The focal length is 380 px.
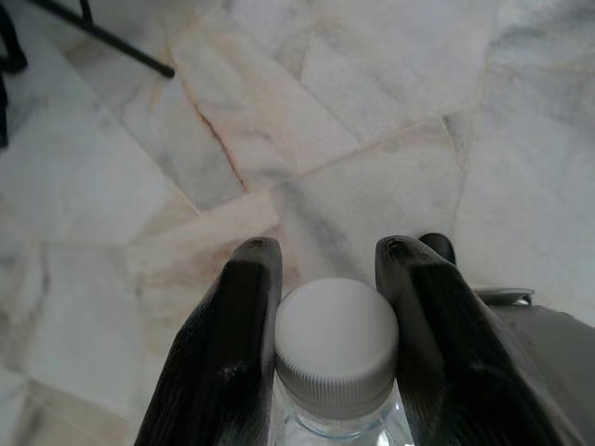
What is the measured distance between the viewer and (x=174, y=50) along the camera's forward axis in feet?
2.76

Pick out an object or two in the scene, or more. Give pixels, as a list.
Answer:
- clear bottle (337, 358)

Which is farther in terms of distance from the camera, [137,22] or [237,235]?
[137,22]

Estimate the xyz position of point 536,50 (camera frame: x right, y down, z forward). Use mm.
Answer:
(416, -296, 661)

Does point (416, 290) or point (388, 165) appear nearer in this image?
point (416, 290)

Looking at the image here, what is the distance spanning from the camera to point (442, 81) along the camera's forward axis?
2.240 ft

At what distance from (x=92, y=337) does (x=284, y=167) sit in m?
0.55

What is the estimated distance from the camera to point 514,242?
2.027 feet

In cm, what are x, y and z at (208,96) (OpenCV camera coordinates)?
(-18.9, -25.9, 79.3)

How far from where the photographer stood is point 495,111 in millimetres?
656

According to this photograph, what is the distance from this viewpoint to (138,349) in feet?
2.54

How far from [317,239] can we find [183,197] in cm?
29.3

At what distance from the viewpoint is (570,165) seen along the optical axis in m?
0.62

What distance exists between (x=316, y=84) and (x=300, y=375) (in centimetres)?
72.8

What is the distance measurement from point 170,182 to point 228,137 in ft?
0.51

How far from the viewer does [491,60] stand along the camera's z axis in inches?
26.47

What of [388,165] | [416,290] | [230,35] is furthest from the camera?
[230,35]

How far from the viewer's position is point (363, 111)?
27.76 inches
